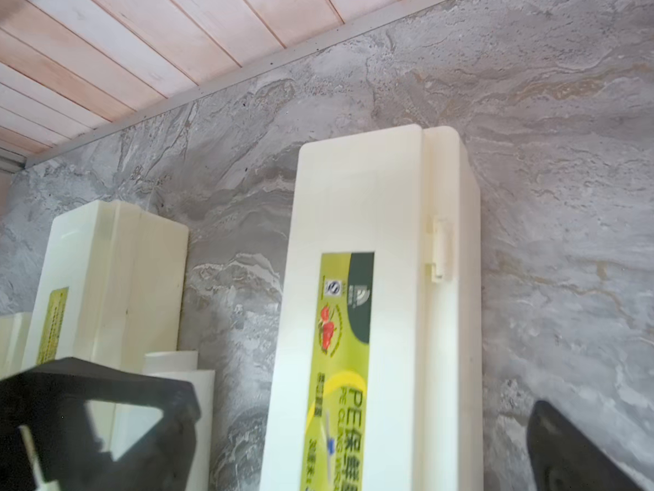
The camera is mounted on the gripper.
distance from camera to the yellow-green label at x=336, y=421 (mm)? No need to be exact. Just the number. 160
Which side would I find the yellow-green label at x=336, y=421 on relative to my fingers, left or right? left
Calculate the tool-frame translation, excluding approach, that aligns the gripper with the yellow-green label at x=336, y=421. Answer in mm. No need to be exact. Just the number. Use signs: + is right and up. (-13, -59)
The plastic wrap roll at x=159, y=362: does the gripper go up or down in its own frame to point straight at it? down
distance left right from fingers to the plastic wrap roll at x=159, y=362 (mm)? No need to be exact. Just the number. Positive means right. -156
